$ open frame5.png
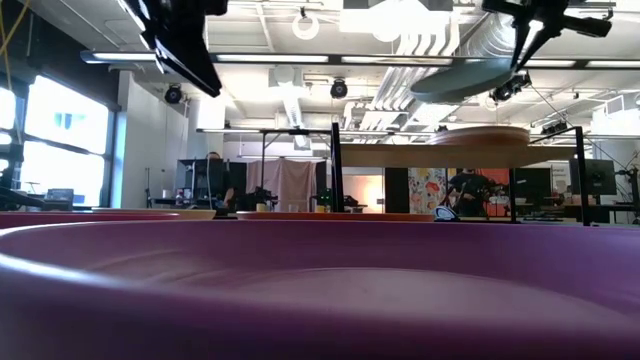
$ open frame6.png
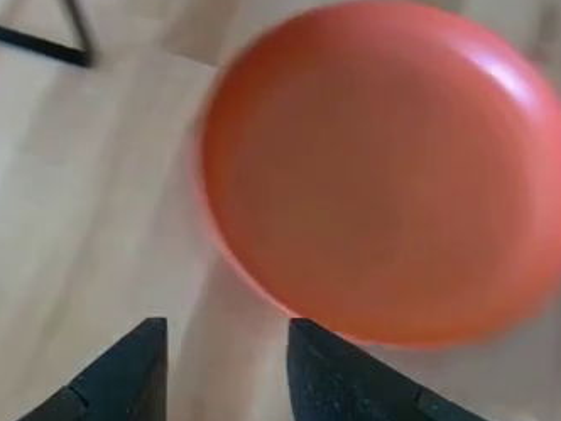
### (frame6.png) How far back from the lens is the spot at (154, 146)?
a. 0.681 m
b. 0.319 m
b

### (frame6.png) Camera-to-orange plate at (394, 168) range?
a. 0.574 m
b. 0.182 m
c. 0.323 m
c

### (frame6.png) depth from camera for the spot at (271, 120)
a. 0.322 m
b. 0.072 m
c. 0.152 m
a

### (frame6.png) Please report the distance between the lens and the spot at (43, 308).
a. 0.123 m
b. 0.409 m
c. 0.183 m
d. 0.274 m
d

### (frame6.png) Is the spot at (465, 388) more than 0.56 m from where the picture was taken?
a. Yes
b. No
b

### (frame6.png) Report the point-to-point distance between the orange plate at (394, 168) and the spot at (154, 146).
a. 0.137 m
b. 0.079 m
a

